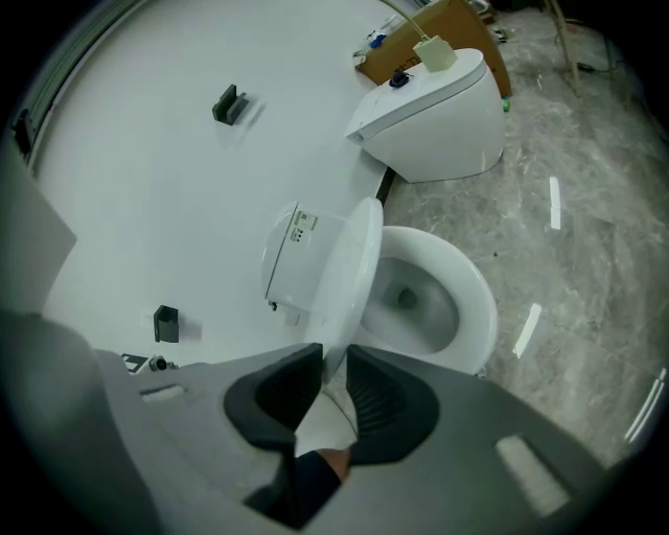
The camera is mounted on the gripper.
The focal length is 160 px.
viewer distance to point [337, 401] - 87.3 centimeters
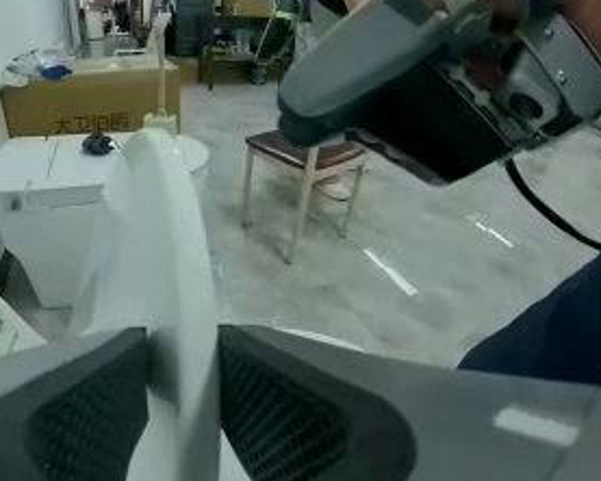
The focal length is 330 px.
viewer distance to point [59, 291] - 87.2 centimeters
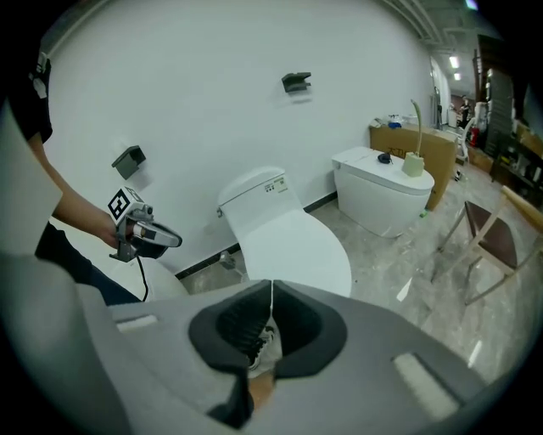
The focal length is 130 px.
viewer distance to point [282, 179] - 62.4 centimeters
